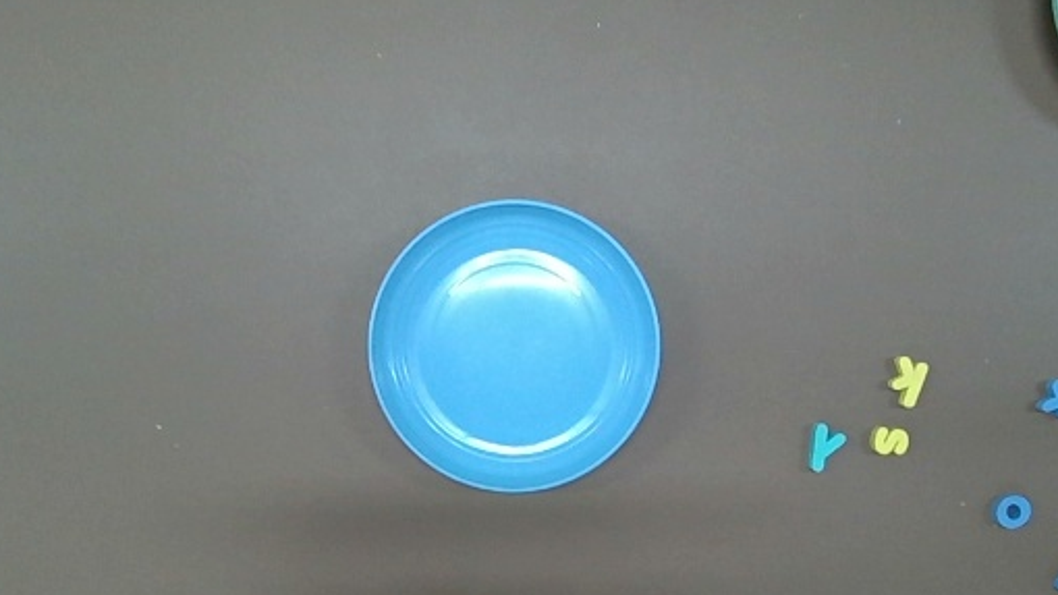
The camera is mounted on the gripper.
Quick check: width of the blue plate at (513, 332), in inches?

It's about 7.7in across.

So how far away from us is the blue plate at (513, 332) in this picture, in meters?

Around 0.559m.

